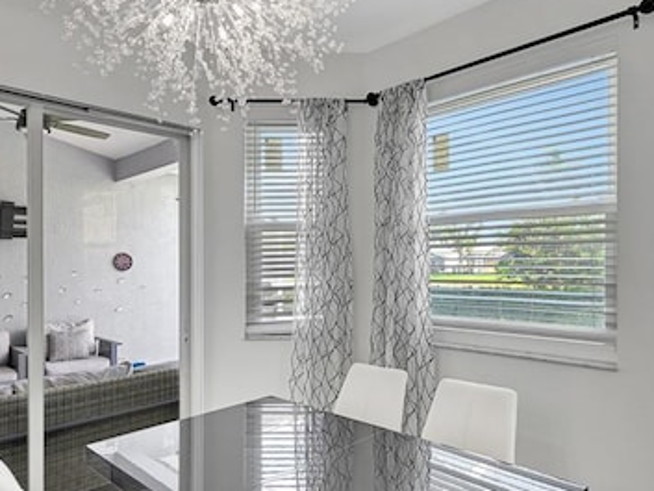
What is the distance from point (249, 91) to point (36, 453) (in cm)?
243

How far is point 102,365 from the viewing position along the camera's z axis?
10.1 ft

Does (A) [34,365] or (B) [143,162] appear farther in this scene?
(B) [143,162]

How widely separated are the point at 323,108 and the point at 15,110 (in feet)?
5.62

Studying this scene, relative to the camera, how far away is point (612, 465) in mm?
2016

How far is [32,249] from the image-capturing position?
2731 millimetres

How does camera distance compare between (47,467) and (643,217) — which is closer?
(643,217)

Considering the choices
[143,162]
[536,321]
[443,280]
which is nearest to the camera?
[536,321]

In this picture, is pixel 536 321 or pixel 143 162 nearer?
pixel 536 321

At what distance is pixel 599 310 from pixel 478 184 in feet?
3.07

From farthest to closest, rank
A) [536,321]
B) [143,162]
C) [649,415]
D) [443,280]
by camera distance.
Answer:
[143,162], [443,280], [536,321], [649,415]

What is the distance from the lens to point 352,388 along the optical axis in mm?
2400

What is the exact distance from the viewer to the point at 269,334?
3.31 meters

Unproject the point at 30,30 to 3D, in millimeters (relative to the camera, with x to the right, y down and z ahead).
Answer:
(-1555, -1135, 2736)

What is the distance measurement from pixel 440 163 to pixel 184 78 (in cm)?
154

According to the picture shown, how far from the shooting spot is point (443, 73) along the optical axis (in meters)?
2.72

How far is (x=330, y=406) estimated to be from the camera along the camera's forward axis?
3078 mm

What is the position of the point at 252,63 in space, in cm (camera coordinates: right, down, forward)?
(-29, -75, 205)

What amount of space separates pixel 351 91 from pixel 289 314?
62.9 inches

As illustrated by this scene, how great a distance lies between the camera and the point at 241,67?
6.80 feet

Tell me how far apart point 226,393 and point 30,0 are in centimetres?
255

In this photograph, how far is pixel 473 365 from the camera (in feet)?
8.45

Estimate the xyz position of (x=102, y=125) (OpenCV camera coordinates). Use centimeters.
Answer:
(-135, -73, 308)
